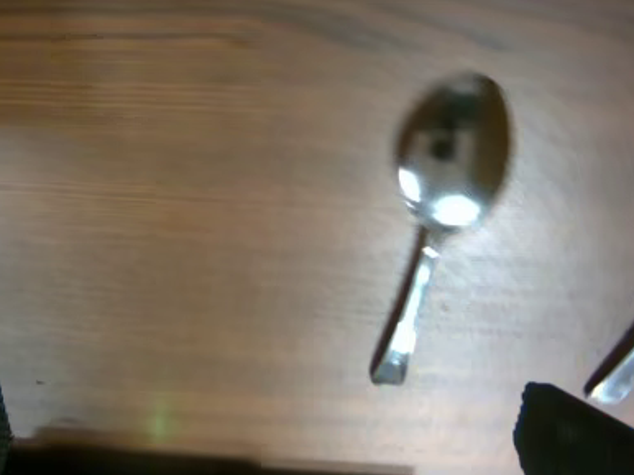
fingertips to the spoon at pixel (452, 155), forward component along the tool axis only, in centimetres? Roughly 13.7 cm ahead of the tips.
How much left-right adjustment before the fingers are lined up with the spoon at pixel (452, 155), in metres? Something like 0.079 m to the right.
